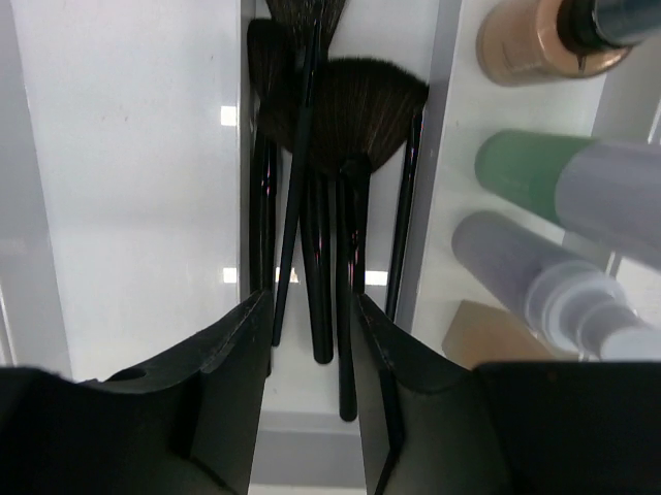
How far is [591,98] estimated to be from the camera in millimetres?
182

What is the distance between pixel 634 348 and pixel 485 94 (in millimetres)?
125

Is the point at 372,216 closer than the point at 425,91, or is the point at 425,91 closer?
the point at 425,91

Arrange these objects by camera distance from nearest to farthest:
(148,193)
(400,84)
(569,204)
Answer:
1. (569,204)
2. (400,84)
3. (148,193)

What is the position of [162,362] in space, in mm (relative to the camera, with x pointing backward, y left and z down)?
(-82, 33, 22)

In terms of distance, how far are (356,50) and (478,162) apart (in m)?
0.07

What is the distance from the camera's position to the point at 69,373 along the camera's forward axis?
0.23 meters

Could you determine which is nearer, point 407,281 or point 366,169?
point 366,169

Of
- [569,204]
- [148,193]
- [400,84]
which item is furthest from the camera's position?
[148,193]

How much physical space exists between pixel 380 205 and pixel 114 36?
5.45 inches

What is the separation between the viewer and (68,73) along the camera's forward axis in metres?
0.17

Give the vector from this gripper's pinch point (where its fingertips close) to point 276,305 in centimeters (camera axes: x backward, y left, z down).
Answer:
(-5.7, 2.0, 0.9)

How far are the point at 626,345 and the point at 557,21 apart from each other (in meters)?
0.10

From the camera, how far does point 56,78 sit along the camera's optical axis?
0.18 m

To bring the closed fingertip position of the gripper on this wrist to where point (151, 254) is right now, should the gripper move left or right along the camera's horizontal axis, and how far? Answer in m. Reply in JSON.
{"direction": "left", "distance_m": 0.083}

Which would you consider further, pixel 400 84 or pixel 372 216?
pixel 372 216

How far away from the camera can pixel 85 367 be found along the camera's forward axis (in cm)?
22.5

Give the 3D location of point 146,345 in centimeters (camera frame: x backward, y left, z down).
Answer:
(-22.1, 9.9, 5.1)

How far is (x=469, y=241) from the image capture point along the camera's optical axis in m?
0.19

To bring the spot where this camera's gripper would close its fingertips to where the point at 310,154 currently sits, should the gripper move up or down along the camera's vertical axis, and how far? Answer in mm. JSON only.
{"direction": "up", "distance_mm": 60}

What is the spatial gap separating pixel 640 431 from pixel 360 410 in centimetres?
8.5

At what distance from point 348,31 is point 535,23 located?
76mm

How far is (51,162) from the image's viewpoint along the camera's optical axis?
18.7 centimetres

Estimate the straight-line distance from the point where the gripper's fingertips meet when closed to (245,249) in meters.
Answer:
0.06

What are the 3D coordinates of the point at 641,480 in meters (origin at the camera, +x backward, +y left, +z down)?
(-0.029, -0.023, 0.016)

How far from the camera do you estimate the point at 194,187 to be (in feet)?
0.63

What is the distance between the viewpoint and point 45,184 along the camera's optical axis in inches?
7.51
